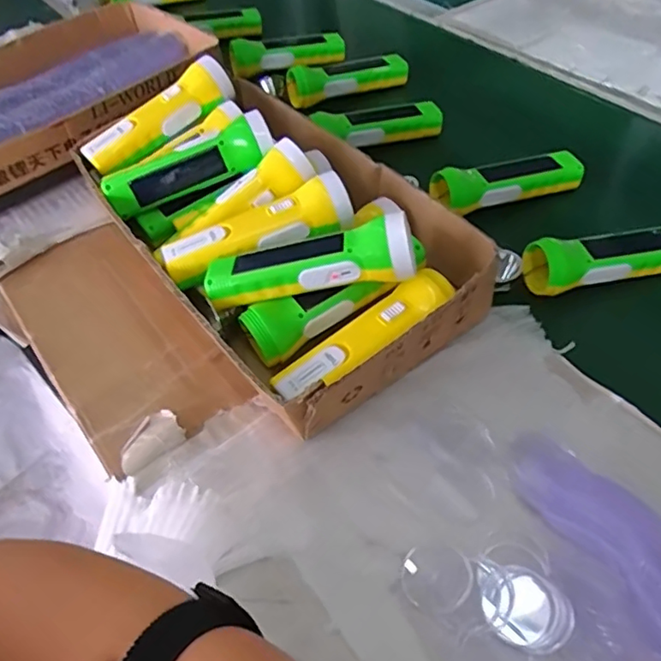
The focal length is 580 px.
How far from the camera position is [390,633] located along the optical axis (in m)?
0.357

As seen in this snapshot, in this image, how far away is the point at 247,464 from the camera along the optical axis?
43.1cm

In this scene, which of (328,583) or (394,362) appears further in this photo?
(394,362)

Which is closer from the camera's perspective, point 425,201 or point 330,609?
point 330,609

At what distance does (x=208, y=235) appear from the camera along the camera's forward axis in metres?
0.490

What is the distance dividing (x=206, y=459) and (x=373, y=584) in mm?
151

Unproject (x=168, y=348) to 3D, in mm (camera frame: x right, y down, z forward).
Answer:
(-145, 16, 515)

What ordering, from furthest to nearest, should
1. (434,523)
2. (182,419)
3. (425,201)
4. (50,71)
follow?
(50,71), (425,201), (182,419), (434,523)

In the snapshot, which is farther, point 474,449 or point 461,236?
point 461,236

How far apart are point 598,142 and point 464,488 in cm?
79.4

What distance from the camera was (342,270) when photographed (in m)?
0.436

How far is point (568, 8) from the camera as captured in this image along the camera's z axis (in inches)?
35.81

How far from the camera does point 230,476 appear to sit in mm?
424

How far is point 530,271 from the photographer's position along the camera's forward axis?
539 mm

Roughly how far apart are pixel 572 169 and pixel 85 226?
1.715 ft

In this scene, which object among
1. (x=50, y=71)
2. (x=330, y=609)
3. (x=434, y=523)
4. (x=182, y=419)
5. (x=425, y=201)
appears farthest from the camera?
(x=50, y=71)

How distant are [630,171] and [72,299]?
873mm

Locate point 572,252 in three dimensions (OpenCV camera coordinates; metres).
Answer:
(0.215, -0.070, 0.513)

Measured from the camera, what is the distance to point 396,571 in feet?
1.245

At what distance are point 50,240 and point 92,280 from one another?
0.089 meters

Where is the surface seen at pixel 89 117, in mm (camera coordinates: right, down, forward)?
(-263, -232, 630)

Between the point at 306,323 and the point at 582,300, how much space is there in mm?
273

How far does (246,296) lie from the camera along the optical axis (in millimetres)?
460
